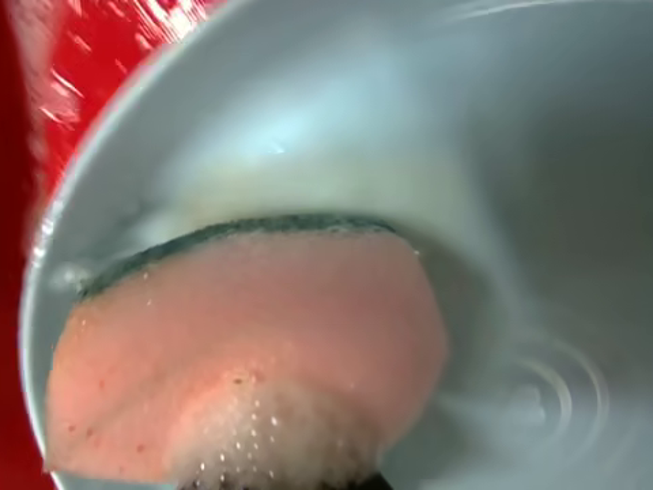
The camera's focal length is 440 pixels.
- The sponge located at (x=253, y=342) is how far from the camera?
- 72 mm
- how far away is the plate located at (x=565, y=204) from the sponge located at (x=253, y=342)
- 57 mm
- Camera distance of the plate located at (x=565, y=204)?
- 77 mm
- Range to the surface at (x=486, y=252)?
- 82 mm
